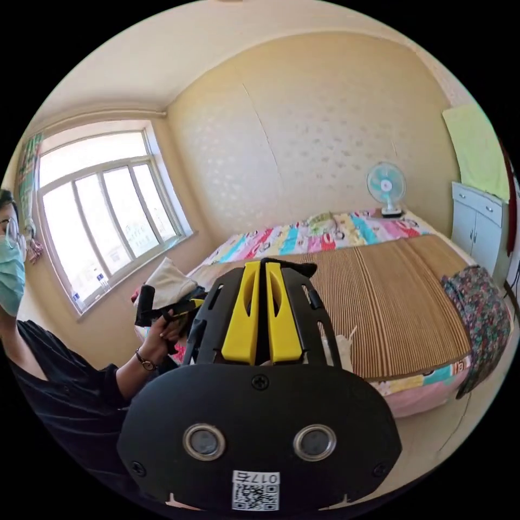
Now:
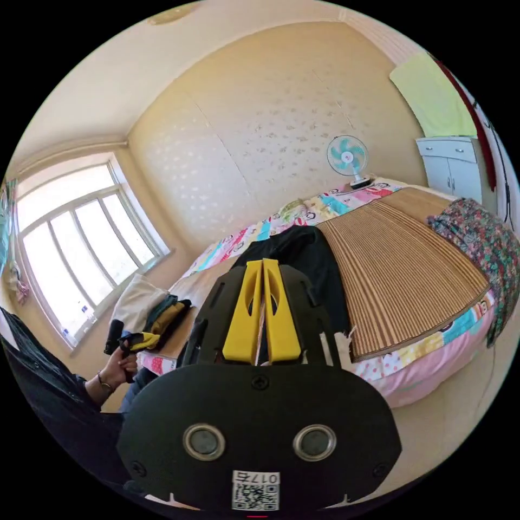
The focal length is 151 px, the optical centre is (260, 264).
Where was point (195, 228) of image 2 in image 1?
[221, 215]
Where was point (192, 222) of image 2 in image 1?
[219, 208]
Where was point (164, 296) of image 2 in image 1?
[193, 286]
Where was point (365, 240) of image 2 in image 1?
[386, 278]
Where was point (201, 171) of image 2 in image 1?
[239, 162]
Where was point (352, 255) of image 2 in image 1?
[373, 290]
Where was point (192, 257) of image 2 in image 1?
[214, 244]
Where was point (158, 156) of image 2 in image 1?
[198, 136]
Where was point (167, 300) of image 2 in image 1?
[195, 290]
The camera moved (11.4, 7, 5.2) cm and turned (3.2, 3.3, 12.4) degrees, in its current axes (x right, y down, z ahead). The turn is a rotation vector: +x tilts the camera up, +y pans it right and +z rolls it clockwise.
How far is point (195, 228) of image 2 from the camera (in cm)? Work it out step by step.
Same point in image 1: (221, 215)
Lens distortion: small
With the camera's turn undone = (221, 215) rotated by (-3.2, -3.3, -12.4) degrees = (203, 234)
Parallax in x = 203 - 195 = 8 px, too small to triangulate
Depth by eye: about 184.8 cm
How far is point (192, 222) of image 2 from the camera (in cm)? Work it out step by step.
Same point in image 1: (219, 208)
Lens distortion: too large to triangulate
Depth by eye: about 181.1 cm
